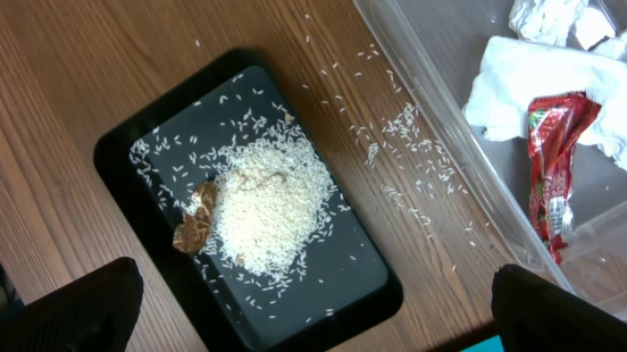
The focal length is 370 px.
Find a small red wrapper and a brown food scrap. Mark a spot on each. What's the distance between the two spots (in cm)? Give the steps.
Small red wrapper: at (561, 115), depth ≈ 29.5 cm
Brown food scrap: at (193, 231), depth ≈ 34.8 cm
Difference in the image plane ≈ 33.1 cm
Depth difference = 34.8 - 29.5 = 5.3 cm
Total distance = sqrt(difference in the image plane^2 + depth difference^2) = sqrt(33.1^2 + 5.3^2) = 33.5 cm
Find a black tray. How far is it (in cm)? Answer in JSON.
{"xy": [349, 284], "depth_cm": 36.0}
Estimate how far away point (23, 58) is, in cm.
37.7
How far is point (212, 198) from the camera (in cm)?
35.6
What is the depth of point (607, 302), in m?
0.25
